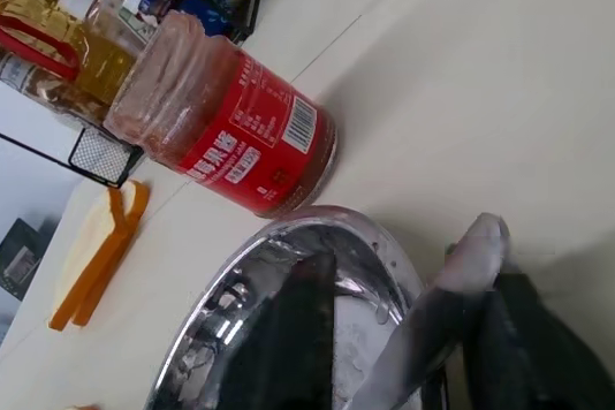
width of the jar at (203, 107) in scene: 0.055 m
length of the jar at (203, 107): 0.086 m
